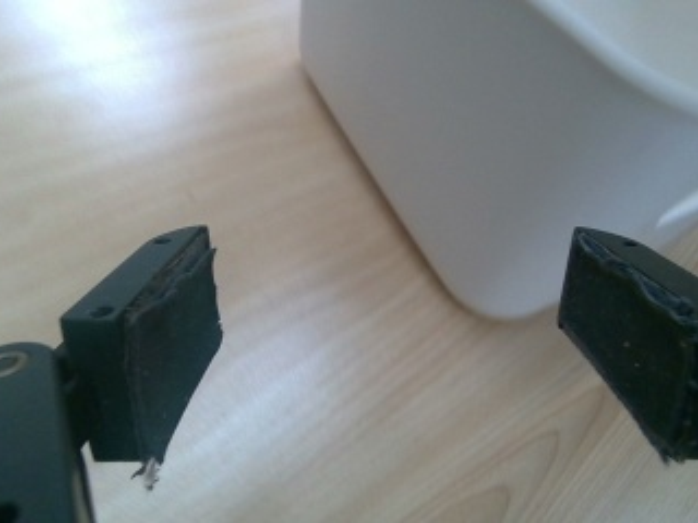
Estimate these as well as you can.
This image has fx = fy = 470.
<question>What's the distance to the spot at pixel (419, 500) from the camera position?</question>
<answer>0.203 m.</answer>
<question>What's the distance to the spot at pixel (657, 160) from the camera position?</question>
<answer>0.144 m.</answer>
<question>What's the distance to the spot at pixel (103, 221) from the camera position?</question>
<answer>0.248 m.</answer>
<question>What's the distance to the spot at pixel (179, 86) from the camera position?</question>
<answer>0.313 m.</answer>
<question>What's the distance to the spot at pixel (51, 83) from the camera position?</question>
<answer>0.293 m.</answer>
